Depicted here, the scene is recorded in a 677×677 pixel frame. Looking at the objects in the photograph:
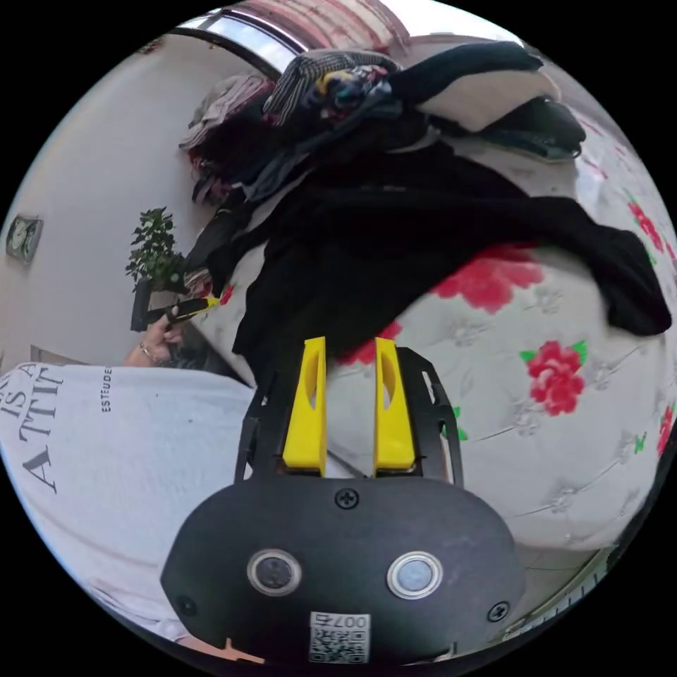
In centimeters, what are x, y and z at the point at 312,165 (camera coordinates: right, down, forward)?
(-9.9, -74.1, 62.5)

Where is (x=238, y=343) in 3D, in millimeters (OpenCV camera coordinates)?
(-259, -2, 493)

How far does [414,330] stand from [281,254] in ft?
1.338

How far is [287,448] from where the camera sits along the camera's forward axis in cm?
6.3

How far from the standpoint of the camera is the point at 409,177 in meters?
0.341

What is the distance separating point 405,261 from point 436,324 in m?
0.121

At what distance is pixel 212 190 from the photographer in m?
0.976

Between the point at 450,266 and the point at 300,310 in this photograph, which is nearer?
the point at 450,266

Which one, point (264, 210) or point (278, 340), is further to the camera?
point (264, 210)

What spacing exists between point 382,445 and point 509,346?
0.783 feet

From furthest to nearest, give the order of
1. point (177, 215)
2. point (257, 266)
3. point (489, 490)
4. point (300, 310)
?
point (177, 215)
point (257, 266)
point (300, 310)
point (489, 490)

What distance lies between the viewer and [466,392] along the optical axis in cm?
20.9

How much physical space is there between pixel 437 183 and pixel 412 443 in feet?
1.530

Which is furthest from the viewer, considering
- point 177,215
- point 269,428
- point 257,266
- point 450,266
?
point 177,215

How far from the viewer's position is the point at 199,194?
0.987 metres

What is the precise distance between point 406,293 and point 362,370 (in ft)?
0.442

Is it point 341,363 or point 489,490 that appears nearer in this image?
point 489,490

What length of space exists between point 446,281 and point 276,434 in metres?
0.294

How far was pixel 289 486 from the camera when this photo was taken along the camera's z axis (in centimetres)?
4.6

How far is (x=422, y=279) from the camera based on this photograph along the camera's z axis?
27.9 centimetres

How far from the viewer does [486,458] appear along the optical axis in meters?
0.170

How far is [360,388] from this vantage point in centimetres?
27.9

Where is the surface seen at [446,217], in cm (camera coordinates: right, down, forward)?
(18.8, -21.4, 26.6)
